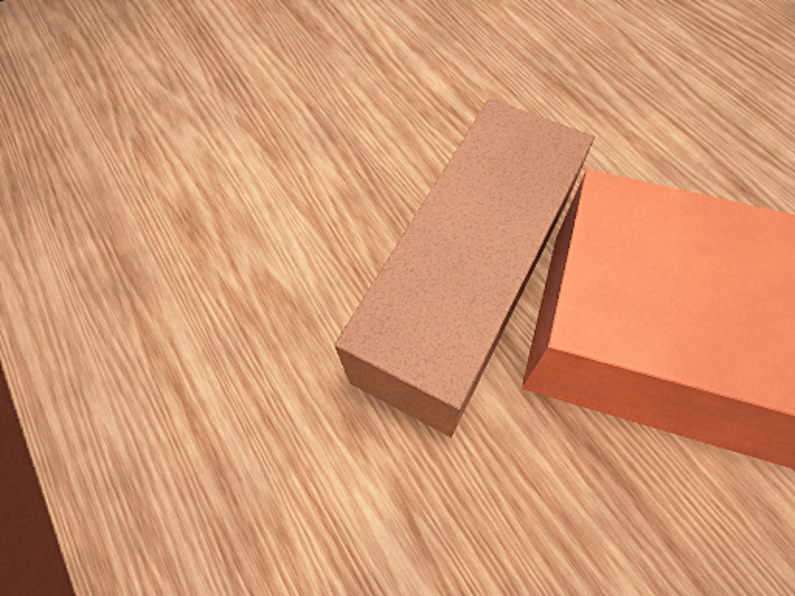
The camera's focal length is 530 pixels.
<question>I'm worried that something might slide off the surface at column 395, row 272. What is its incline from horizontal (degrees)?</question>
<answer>0 deg</answer>
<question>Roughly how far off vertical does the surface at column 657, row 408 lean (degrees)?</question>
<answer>0 deg</answer>
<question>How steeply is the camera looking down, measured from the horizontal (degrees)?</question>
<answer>65 deg</answer>
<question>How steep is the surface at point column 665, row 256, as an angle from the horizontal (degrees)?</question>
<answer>0 deg</answer>
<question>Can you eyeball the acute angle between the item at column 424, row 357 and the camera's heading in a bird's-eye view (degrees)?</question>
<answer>33 deg</answer>
